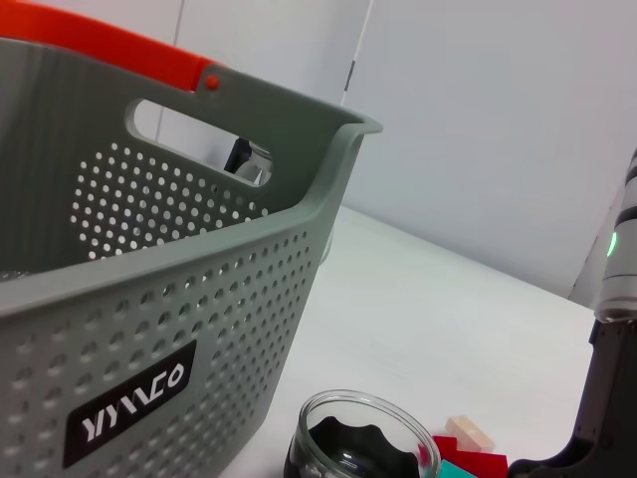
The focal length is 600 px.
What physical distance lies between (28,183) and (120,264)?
0.30 m

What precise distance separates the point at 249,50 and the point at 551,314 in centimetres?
45.4

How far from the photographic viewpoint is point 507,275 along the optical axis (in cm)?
81.2

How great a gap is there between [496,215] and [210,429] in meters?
0.65

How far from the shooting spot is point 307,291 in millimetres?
326

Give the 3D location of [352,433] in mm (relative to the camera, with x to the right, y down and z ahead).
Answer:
(23, 106, 339)

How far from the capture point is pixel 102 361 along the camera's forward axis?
17.5cm

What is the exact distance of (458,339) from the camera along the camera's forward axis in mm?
572

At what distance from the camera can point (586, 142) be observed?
0.78 meters

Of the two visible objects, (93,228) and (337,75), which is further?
(337,75)

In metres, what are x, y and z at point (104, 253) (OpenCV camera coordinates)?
(-0.145, 0.007, 0.427)

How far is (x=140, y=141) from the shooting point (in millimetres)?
404

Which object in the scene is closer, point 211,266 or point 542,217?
point 211,266

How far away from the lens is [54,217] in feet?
1.41

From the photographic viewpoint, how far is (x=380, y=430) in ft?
1.13

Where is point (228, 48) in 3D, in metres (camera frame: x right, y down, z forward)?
(-0.083, -0.194, 0.607)

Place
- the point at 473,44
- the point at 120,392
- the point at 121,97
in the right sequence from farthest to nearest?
the point at 473,44 → the point at 121,97 → the point at 120,392

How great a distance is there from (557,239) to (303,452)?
0.62 m

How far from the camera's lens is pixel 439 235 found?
34.26 inches

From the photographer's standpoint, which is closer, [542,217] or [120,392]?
[120,392]

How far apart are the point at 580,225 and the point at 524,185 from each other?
0.290 feet

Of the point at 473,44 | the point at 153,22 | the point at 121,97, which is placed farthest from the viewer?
the point at 473,44

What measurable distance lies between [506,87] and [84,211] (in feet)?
1.91
